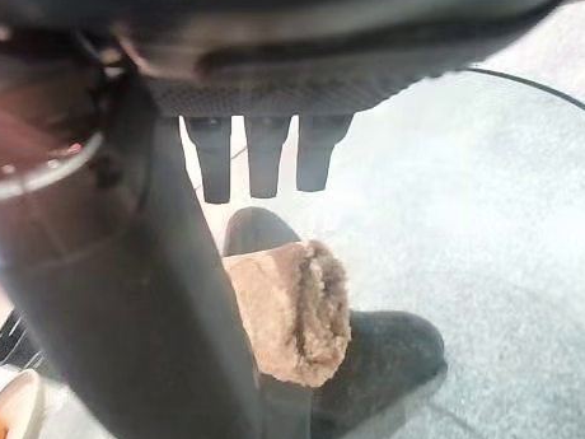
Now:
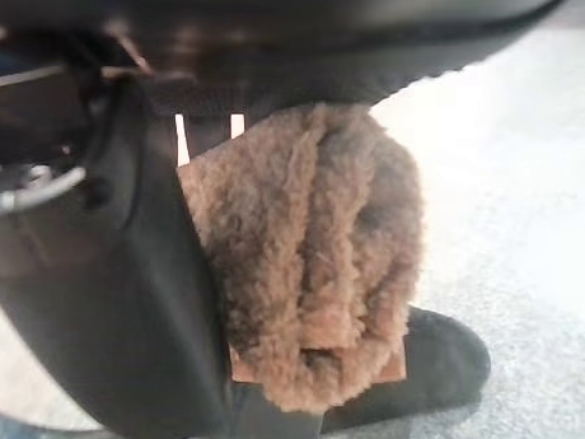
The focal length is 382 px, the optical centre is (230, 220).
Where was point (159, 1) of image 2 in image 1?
on the gripper
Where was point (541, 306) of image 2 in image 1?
[469, 276]
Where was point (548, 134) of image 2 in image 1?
[439, 132]
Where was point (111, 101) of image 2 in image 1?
on the gripper
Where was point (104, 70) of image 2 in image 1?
on the gripper
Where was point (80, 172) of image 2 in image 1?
moved
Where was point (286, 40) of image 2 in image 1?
on the gripper
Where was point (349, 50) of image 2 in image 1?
on the gripper
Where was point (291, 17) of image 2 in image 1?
on the gripper
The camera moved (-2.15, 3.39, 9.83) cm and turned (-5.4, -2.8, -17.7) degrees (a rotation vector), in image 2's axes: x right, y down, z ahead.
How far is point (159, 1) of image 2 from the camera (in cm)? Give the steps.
In image 1: it moves with the camera, so can't triangulate
Depth ≈ 4.8 cm
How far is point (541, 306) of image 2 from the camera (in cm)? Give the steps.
In image 1: (469, 276)
Lens distortion: small
Corrected for the turn = (469, 276) rotated by (5.4, 2.8, 17.7) degrees = (467, 315)
Parallax in x = 467 − 541 = -74 px
Pixels from centre = 467 − 230 = 237 px
Depth = (focal length × move right − pixels from centre × move ahead) ÷ parallax = (382 × (-2.15) − 237 × 9.83) ÷ (-74) = (-821.3 − 2329.71) ÷ (-74) = -3151.01 ÷ (-74) = 42.6 cm
